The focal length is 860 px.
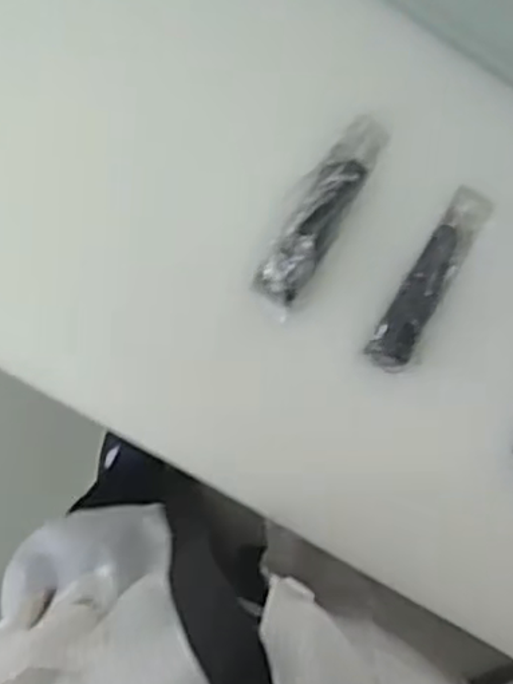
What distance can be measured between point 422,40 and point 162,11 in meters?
0.163

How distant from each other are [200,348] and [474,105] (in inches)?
9.36

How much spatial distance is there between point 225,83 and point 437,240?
6.38 inches

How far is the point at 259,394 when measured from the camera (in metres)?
0.549

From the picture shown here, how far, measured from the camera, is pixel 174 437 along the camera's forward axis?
54.8 centimetres

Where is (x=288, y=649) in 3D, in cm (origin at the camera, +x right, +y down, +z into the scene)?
(1.7, 15.8, 42.4)

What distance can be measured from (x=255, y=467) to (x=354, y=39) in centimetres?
27.5

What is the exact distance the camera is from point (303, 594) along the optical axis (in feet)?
1.579

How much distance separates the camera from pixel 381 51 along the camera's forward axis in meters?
0.562

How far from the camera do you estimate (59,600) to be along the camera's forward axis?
0.578 meters

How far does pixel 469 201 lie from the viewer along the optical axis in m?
0.559

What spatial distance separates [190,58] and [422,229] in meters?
0.177

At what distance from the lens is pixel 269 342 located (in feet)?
1.804

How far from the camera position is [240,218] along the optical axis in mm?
553

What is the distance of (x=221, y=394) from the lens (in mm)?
552

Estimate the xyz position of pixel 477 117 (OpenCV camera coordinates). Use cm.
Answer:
(14.4, -14.3, 56.8)

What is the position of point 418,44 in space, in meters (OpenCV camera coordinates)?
(0.105, -0.187, 0.568)
